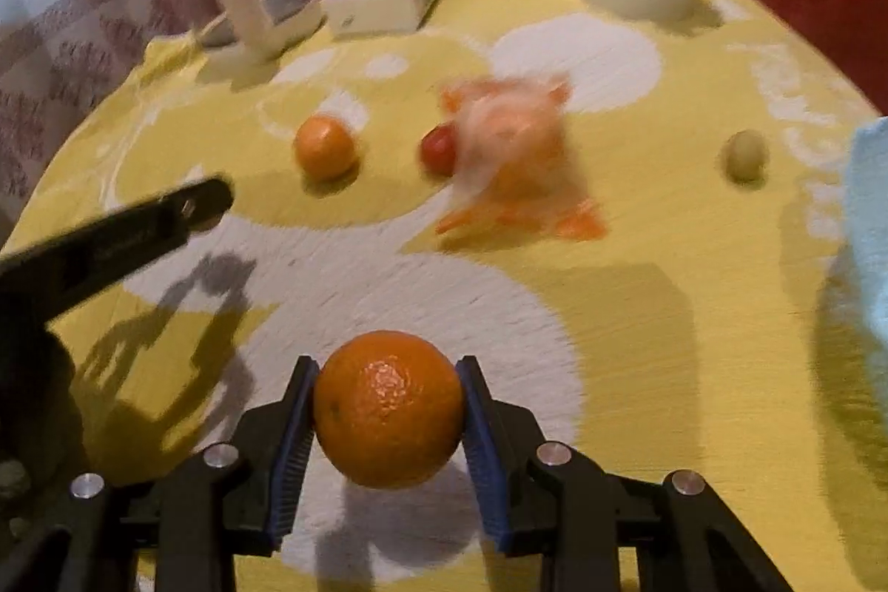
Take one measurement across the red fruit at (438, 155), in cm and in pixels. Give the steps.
Real size ≈ 2.6 cm
Edges: (438, 126), (438, 175)
Apparent size = 175 - 126 = 49 px
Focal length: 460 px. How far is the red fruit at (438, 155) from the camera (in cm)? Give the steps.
Distance from the camera = focal length · real size / apparent size = 460 · 2.6 / 49 = 24.4 cm
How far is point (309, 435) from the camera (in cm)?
10.2
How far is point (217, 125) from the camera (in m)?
0.354
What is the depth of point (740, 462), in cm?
10.9
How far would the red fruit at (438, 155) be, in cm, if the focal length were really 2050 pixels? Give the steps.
Distance from the camera = focal length · real size / apparent size = 2050 · 2.6 / 49 = 108.8 cm
